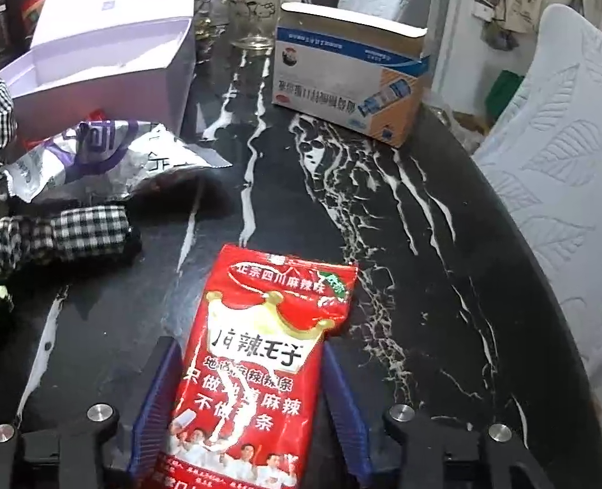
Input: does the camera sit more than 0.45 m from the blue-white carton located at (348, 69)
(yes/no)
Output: no
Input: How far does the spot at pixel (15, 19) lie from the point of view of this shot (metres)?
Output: about 0.289 m
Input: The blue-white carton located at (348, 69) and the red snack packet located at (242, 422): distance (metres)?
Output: about 0.233 m
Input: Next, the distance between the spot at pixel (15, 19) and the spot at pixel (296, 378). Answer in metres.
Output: about 0.579 m
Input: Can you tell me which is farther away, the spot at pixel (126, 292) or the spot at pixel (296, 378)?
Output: the spot at pixel (126, 292)
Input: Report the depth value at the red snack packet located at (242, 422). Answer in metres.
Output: about 0.097 m
